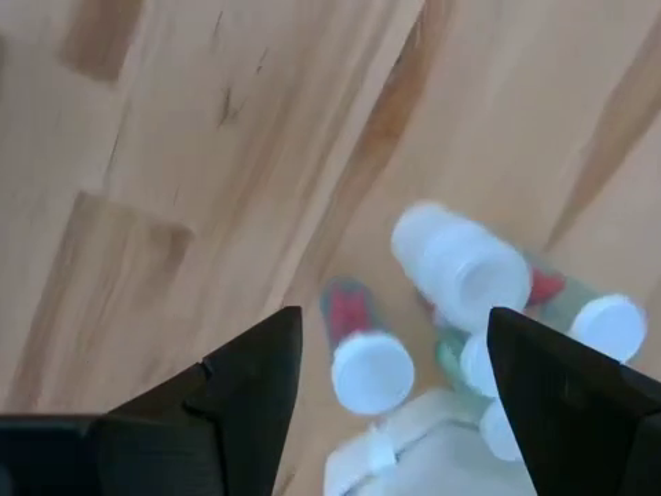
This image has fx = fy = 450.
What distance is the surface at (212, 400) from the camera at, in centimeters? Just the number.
6.3
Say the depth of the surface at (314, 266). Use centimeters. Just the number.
20.5
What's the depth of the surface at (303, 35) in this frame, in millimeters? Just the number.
176
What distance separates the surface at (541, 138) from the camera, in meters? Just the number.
0.201
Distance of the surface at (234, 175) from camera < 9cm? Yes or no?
no
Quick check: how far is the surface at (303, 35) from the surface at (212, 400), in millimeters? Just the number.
154
